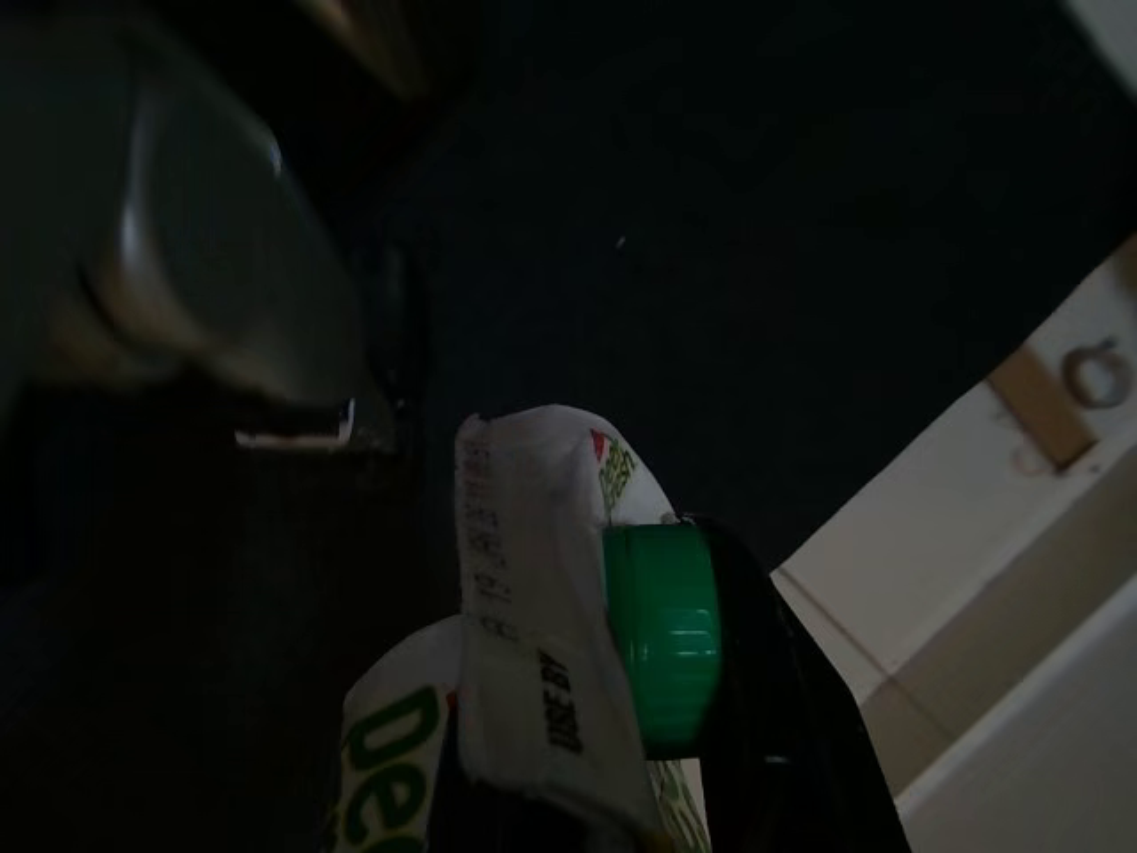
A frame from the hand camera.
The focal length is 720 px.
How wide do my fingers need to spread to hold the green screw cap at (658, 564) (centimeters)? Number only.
1.0
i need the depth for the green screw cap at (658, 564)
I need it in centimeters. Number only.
7.5
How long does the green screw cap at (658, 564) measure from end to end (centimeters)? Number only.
2.3
